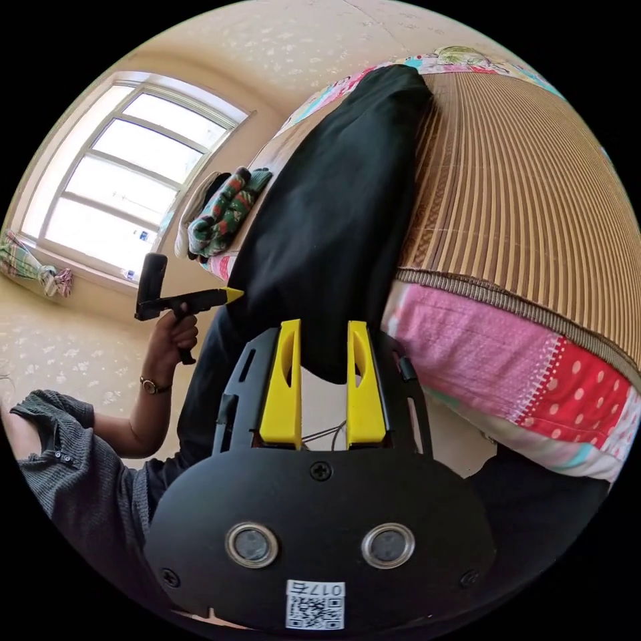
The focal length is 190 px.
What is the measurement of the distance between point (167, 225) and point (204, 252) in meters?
1.10

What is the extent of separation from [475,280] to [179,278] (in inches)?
68.61

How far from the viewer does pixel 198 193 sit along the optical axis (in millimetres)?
534

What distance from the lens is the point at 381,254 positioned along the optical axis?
15.0 cm

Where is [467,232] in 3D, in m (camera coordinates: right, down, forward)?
(0.118, -0.076, 0.111)

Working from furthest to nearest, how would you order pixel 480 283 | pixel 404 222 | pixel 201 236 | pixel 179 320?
pixel 201 236 > pixel 179 320 > pixel 404 222 > pixel 480 283

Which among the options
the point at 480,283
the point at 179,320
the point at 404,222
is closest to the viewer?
the point at 480,283

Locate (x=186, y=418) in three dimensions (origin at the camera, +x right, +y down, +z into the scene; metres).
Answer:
(-0.259, 0.178, 0.283)

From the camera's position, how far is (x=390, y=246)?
146 mm

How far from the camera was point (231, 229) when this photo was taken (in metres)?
0.45

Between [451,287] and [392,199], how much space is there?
0.10 m

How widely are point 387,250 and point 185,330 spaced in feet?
1.01

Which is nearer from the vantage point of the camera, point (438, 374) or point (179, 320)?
point (438, 374)

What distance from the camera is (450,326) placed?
0.11 meters

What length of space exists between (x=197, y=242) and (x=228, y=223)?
0.10 metres

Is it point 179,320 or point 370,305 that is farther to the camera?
point 179,320

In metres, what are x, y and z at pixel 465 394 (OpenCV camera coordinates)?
(0.106, 0.049, 0.106)

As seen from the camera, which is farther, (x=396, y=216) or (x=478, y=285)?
(x=396, y=216)

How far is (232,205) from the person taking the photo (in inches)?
16.88

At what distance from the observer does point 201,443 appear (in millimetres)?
255

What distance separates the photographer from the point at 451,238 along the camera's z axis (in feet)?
0.39

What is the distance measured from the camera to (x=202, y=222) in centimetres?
39.6

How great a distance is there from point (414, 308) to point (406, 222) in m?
0.08
